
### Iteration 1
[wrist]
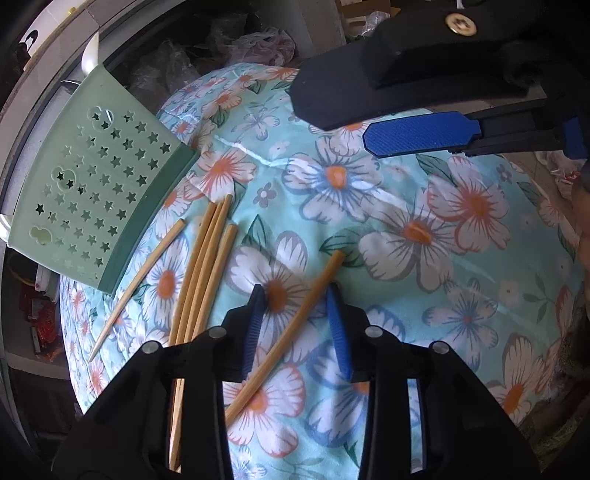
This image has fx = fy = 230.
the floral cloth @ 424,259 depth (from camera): 111 mm

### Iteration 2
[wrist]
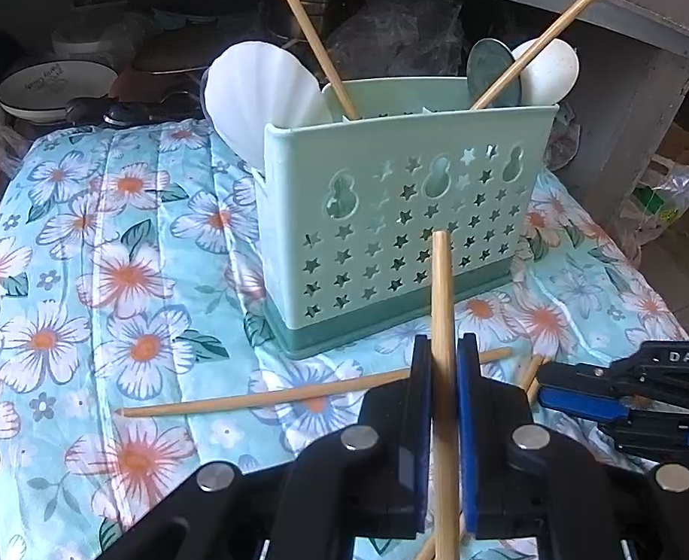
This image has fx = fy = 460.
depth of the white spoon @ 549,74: 248 mm

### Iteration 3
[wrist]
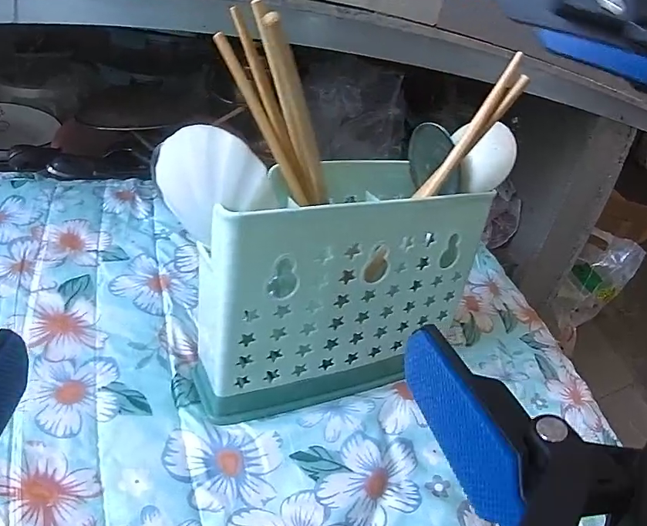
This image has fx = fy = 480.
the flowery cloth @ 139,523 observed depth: 210 mm
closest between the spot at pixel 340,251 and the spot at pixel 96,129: the spot at pixel 340,251
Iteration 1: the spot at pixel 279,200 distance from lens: 150 mm
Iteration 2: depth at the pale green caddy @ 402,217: 254 mm
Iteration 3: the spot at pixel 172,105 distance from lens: 657 mm
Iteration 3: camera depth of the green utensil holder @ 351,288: 270 mm
